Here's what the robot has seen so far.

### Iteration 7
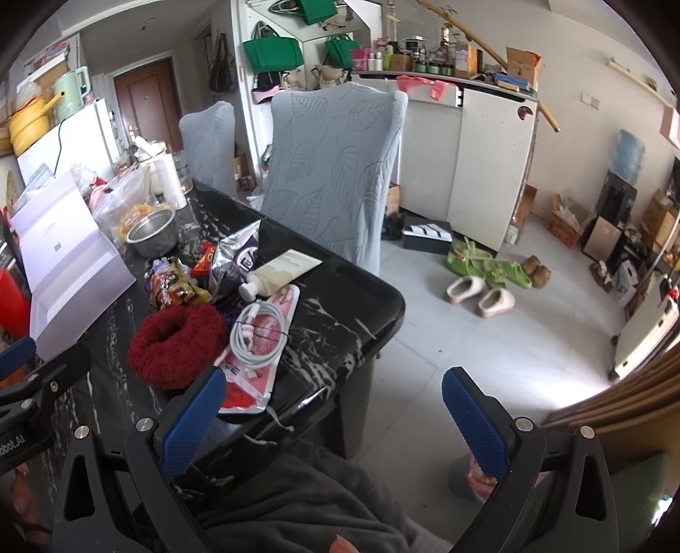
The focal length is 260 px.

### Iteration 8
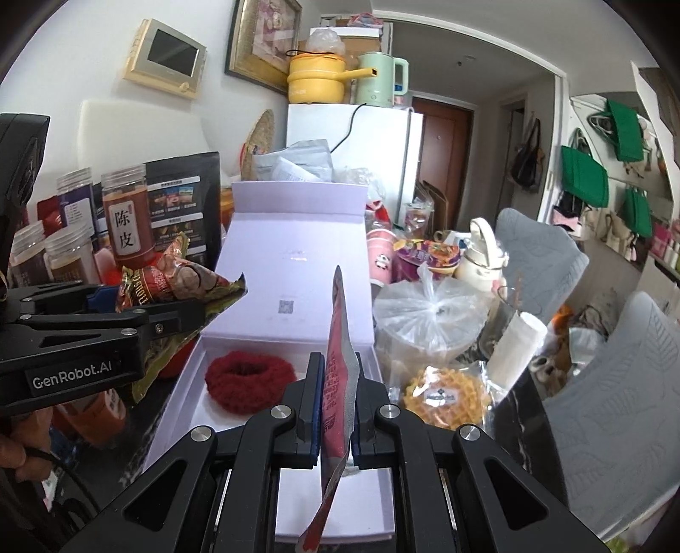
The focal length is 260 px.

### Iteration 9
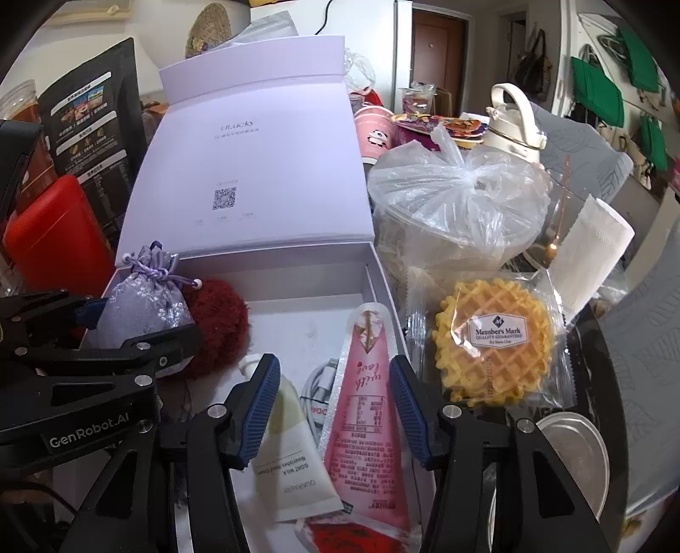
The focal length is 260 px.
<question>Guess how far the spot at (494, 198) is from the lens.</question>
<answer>153 mm</answer>
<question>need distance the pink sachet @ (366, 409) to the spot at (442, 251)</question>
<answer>104 mm</answer>
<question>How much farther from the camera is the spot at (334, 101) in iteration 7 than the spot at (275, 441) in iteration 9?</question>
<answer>414 mm</answer>
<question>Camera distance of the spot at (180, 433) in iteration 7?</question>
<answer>65 mm</answer>
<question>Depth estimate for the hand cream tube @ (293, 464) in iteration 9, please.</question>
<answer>112 mm</answer>
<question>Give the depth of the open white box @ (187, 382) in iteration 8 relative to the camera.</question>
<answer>255 mm</answer>
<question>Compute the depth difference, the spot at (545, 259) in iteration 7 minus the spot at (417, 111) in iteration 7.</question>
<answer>211 mm</answer>
